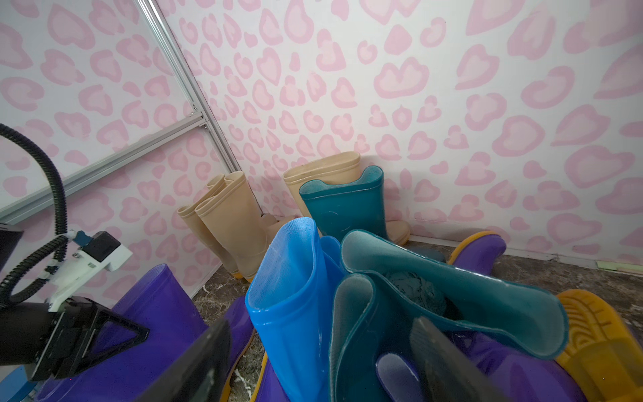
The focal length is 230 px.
point 136,107 minus point 483,387 depth: 530 mm.
point 285,208 minus point 564,285 depth: 426 mm.
point 411,227 minus point 361,177 depth: 230 mm.
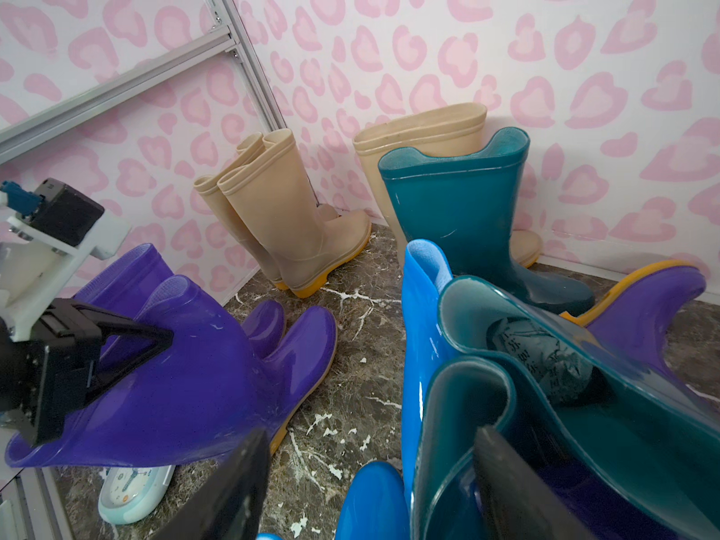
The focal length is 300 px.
point 571,211 minus the dark teal rubber boot located at 454,444 depth: 330 mm.
point 443,134 minus point 422,329 depth: 144 mm.
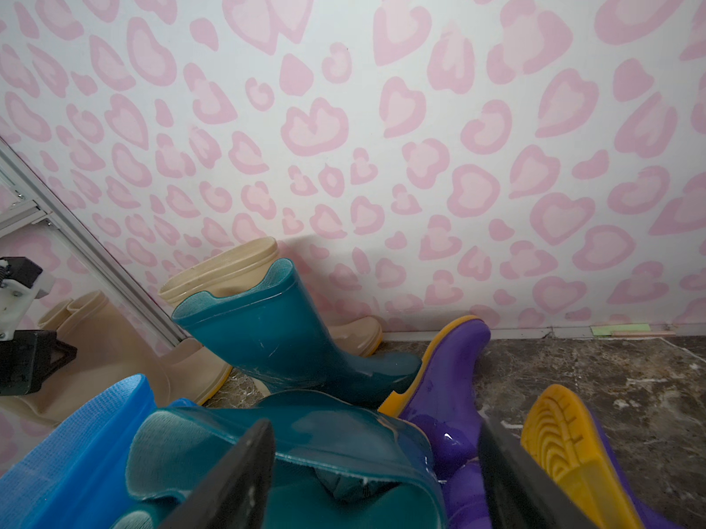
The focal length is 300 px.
point 64,17 minus point 681,396 depth: 86 mm.
